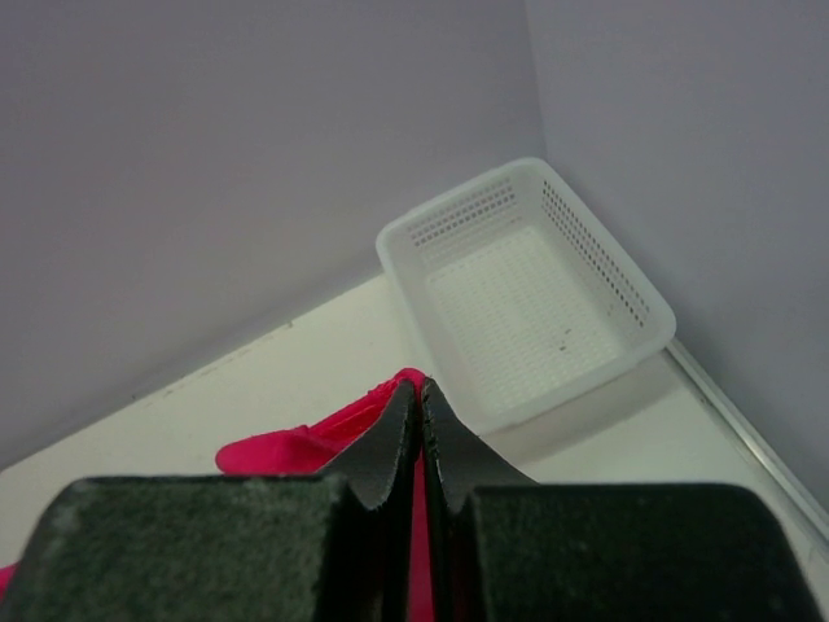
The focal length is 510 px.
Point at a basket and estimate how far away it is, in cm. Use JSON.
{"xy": [531, 310], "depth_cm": 69.9}
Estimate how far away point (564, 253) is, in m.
0.722
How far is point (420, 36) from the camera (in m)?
0.606
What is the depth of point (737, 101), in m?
0.382
